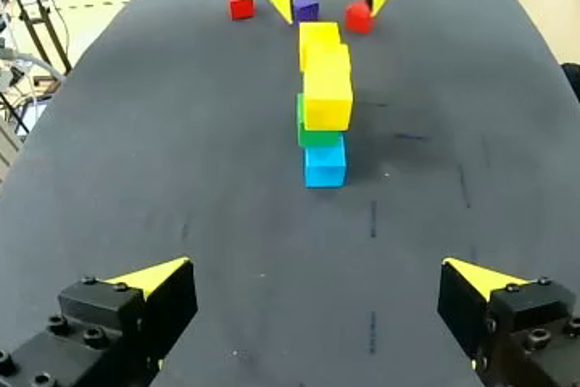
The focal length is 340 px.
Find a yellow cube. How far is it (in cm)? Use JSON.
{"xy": [327, 91], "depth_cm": 21.5}
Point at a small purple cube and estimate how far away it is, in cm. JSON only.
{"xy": [306, 7], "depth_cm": 39.1}
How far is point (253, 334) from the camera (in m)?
0.201
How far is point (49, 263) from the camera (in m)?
0.205
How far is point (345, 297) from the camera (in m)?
0.221
